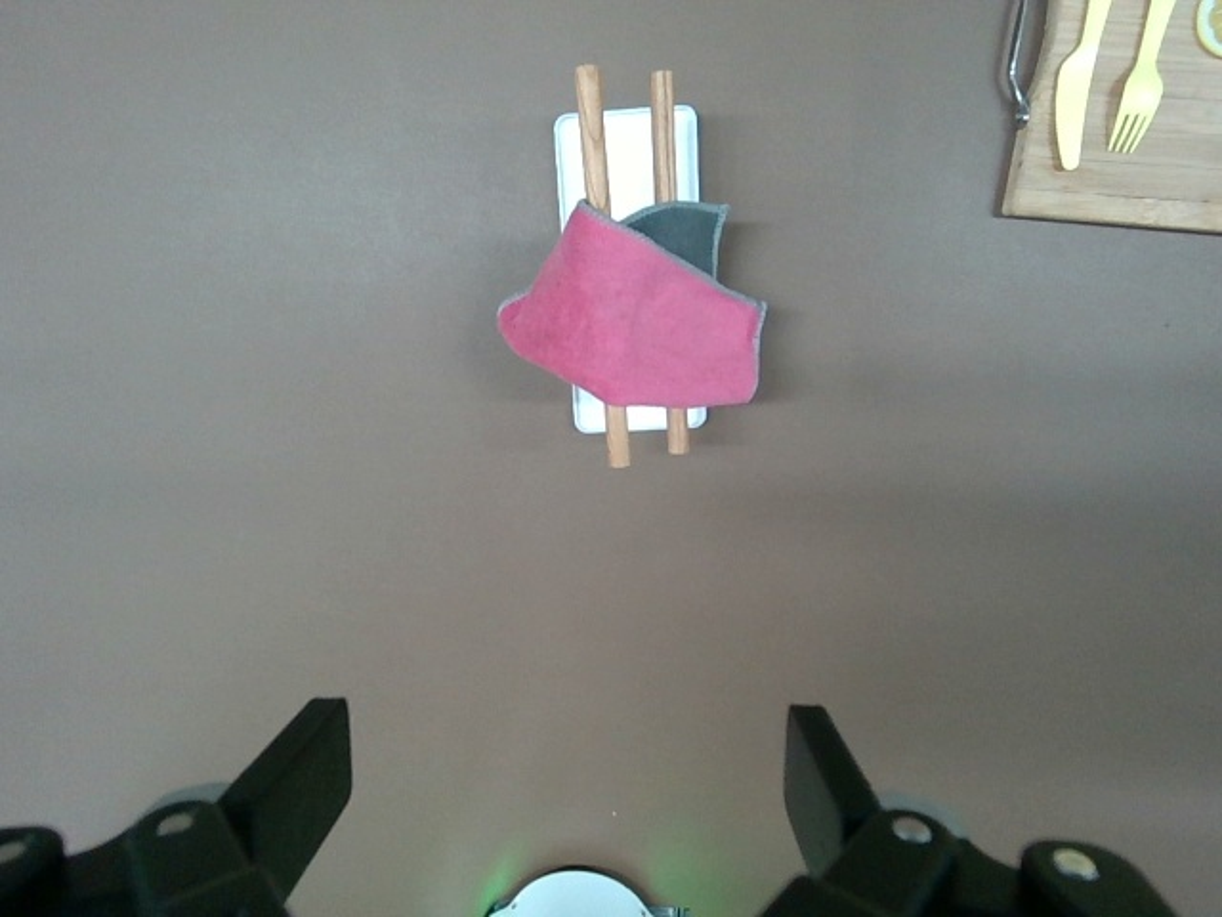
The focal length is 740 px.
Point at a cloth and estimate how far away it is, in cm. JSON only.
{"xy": [625, 314], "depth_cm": 45.7}
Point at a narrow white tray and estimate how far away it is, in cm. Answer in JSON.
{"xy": [625, 125], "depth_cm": 54.5}
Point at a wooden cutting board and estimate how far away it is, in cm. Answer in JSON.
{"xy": [1165, 186], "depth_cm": 53.4}
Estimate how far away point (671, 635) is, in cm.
65.1
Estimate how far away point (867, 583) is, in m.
0.632
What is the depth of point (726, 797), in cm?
68.8
